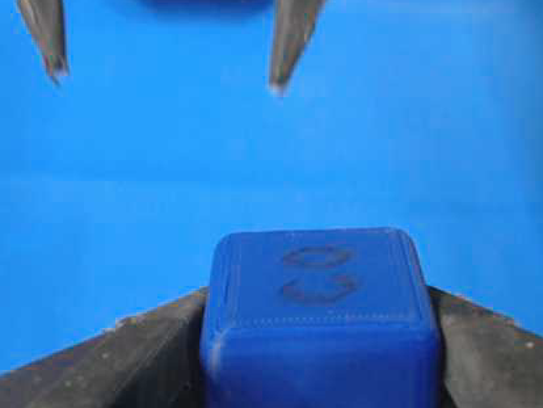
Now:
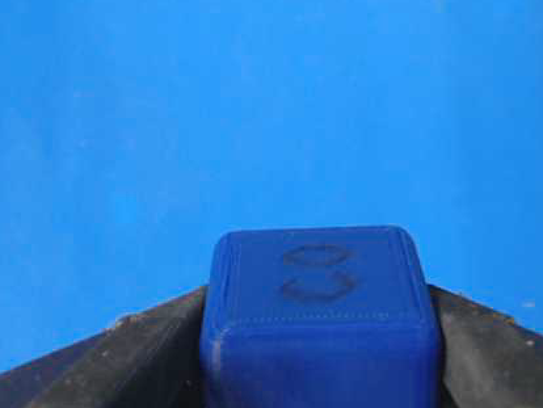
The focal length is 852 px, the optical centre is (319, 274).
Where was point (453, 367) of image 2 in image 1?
on the gripper
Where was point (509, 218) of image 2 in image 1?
out of view
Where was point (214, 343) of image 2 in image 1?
moved
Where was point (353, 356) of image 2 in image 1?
moved
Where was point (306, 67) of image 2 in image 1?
hidden
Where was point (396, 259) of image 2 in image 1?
moved
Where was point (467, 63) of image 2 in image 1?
hidden
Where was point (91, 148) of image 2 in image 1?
out of view
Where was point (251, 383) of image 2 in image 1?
moved
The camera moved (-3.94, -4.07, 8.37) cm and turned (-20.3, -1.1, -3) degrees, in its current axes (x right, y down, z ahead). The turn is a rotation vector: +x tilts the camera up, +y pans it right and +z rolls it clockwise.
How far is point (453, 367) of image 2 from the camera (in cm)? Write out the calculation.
In image 1: it moves with the camera, so can't triangulate
Depth by eye ≈ 11.6 cm
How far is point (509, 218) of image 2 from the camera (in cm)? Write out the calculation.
In image 1: out of view, so can't triangulate
Depth by eye ≈ 39.0 cm
